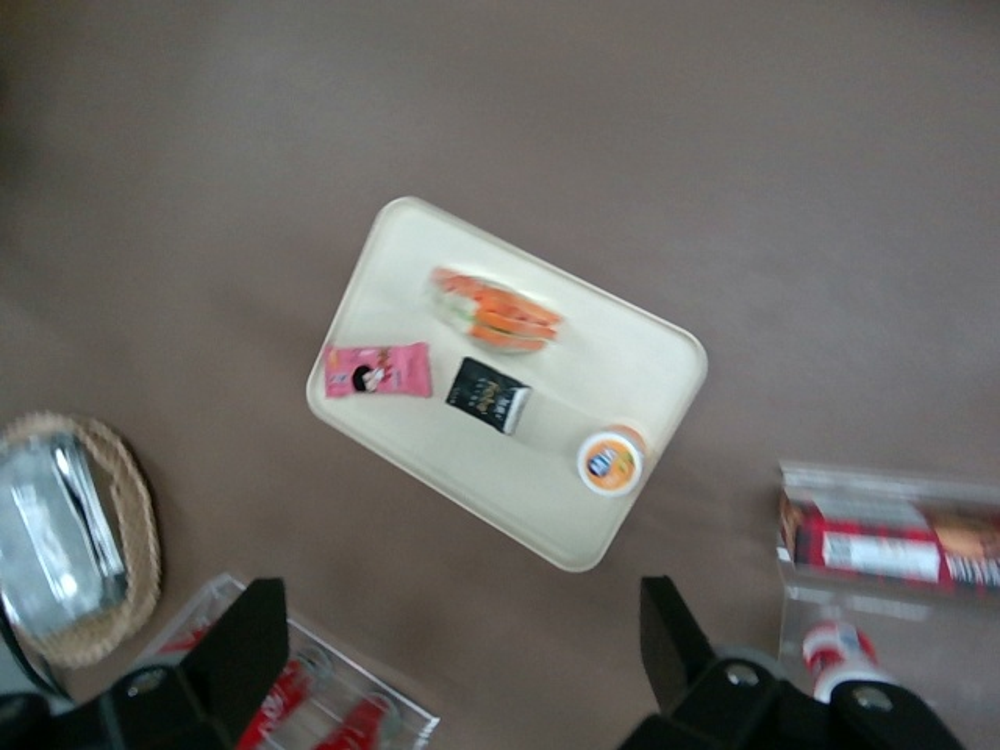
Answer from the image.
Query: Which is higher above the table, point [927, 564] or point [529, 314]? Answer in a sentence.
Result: The one that's higher is point [927, 564].
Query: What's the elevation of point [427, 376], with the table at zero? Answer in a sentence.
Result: Point [427, 376] is 0.8 inches above the table.
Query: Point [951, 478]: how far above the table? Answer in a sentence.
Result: Relative to the table, the height of point [951, 478] is 0.0 inches.
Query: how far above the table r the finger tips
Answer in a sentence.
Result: To bring its tips level with the table, the hand must descend 18.1 inches.
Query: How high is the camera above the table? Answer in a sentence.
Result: The lens's height over the table is 23.7 inches.
